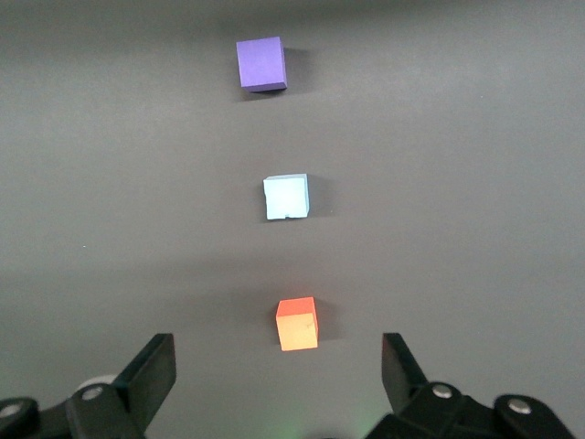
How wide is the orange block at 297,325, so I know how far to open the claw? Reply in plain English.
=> The estimated width of the orange block at 297,325 is 65 millimetres.
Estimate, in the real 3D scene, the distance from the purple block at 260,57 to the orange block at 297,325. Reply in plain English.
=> The segment joining the purple block at 260,57 and the orange block at 297,325 has a length of 404 millimetres.
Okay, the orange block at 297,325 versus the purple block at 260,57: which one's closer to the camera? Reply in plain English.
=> Looking at the orange block at 297,325 and the purple block at 260,57, the camera sits closer to the purple block.
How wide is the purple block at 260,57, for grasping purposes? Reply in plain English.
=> From the image, the width of the purple block at 260,57 is estimated at 61 millimetres.
